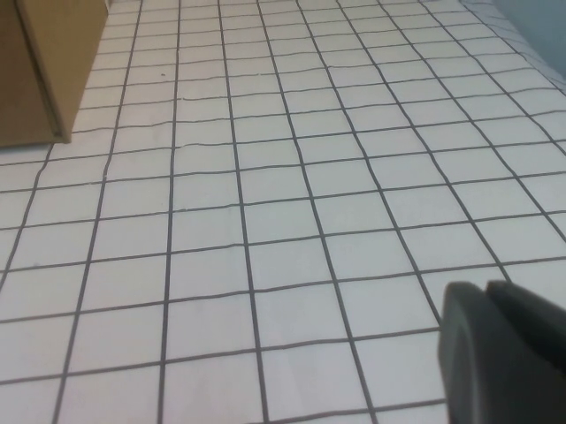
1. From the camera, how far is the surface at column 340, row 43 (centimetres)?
Estimated at 56.1 cm.
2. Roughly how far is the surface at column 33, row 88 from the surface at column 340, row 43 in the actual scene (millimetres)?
roughly 309 mm
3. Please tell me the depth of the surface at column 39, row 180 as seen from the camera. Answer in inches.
Close to 15.4 in.
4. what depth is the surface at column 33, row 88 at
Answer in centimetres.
Approximately 39.3 cm.
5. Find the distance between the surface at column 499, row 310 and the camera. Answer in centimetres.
It's about 9.3 cm away.
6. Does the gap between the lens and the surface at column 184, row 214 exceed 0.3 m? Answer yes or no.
Yes
